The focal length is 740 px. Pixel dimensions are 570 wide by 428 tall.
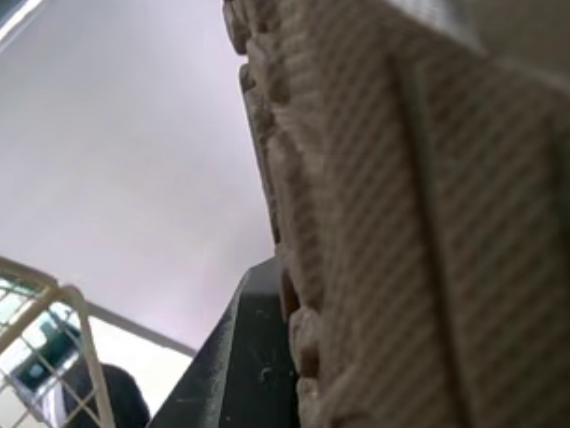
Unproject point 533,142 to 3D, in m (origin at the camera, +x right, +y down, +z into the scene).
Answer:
(0.019, -0.005, 0.054)

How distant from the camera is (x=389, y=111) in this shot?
0.199 ft

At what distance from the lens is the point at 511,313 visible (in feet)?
0.183

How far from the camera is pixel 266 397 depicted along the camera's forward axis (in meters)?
0.069

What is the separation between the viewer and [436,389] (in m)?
0.060

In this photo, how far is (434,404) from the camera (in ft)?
0.197

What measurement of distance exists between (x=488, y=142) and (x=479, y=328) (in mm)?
15

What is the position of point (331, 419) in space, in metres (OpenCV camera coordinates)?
(0.004, 0.019, 0.067)

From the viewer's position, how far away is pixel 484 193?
56 millimetres

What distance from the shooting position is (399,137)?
60 mm

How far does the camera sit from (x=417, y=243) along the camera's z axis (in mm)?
60

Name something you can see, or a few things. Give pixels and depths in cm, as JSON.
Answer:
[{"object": "ribbed sole", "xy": [567, 328], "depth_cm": 5.4}]
